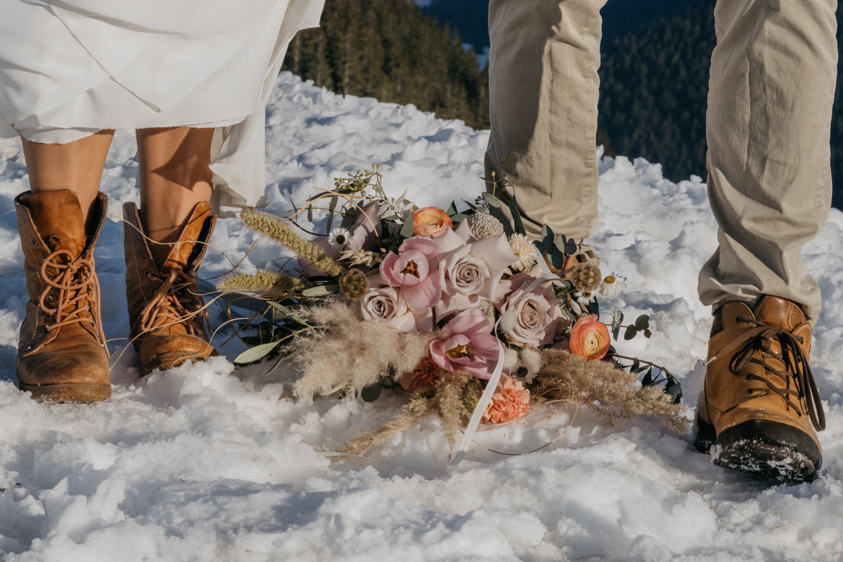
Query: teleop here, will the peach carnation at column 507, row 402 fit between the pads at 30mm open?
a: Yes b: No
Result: b
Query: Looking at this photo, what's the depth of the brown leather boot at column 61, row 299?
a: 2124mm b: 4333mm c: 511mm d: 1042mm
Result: d
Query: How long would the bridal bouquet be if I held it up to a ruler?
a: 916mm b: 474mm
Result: b
